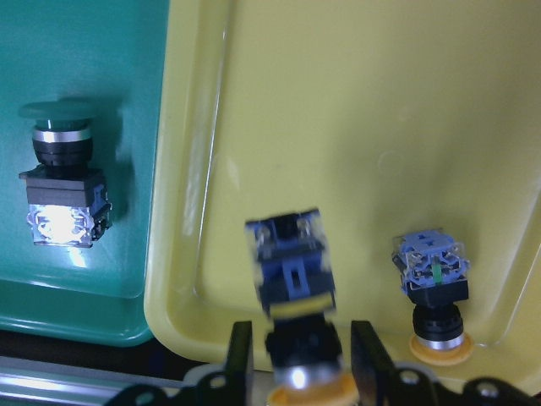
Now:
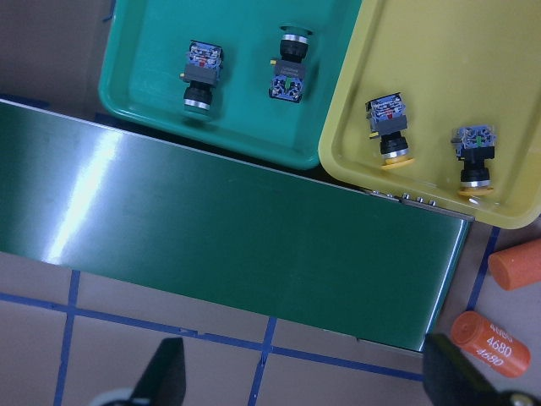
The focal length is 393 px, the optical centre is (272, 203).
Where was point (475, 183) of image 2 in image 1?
[438, 345]
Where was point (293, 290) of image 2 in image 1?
out of view
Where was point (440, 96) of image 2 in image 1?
[365, 184]
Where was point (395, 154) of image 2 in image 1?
hidden
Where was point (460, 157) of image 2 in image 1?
[408, 295]
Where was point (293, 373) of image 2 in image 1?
out of view
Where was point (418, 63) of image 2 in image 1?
[314, 132]
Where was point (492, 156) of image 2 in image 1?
[463, 296]
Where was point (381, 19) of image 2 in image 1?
[230, 60]
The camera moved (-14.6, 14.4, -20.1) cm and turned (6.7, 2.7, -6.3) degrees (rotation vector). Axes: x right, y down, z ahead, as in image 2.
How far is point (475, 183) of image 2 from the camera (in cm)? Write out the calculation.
Match in image 1: (438, 345)
Lens distortion: small
Corrected for the turn = (438, 345) rotated by (-6.7, -2.7, 6.3) degrees = (405, 414)
Shift in y = 414 − 183 = 231 px
Pixels from centre = 414 − 203 = 211 px
Depth = (focal length × move down − pixels from centre × move ahead) / shift = (393 × 14.4 − 211 × (-20.1)) / 231 = (5659.2 − (-4241.1)) / 231 = 9900.3 / 231 = 42.9 cm
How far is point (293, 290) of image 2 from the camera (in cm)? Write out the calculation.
Match in image 1: out of view, so can't triangulate
Depth by eye ≈ 40.5 cm
